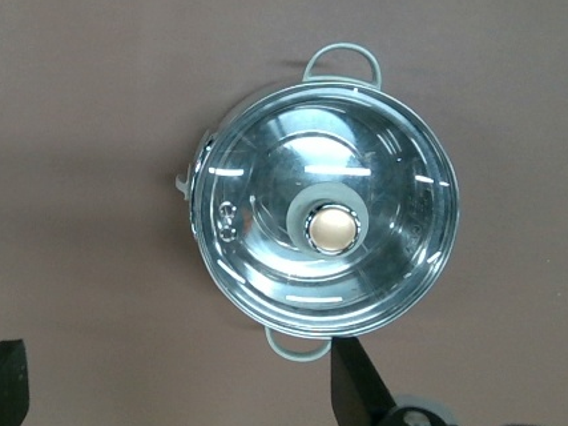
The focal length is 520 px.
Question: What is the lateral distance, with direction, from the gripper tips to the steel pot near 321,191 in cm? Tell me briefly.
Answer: 11cm to the right, roughly.

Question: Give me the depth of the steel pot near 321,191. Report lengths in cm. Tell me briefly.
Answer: Roughly 44cm.

